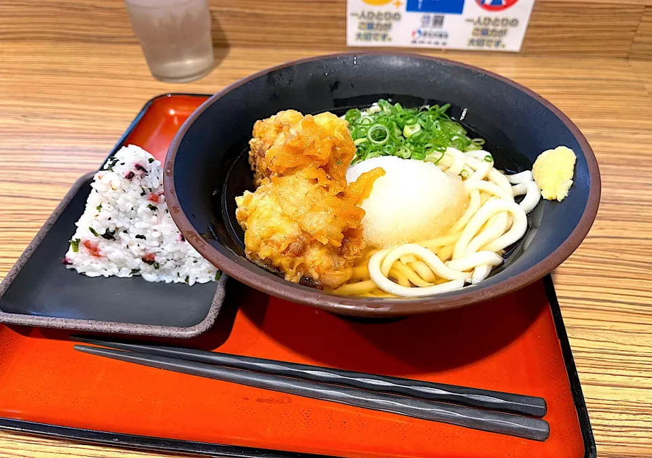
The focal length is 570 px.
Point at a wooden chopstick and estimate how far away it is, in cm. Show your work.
Position in the image: (349, 380)
Edge pixels: (74, 336), (546, 407)
Span in the image = √((546 - 74)² + (407 - 336)²) = 477 px
Real span ≈ 20.6 cm
Distance = focal length · real span / span in the image = 570 · 20.6 / 477 = 24.6 cm
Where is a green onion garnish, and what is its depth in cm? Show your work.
Position in the image: (406, 131)
Edge pixels: (349, 127), (483, 140)
Span in the image = √((483 - 349)² + (140 - 127)²) = 135 px
Real span ≈ 7.5 cm
Distance = focal length · real span / span in the image = 570 · 7.5 / 135 = 31.7 cm
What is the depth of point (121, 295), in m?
0.29
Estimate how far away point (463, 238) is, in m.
0.28
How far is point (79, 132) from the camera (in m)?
0.42
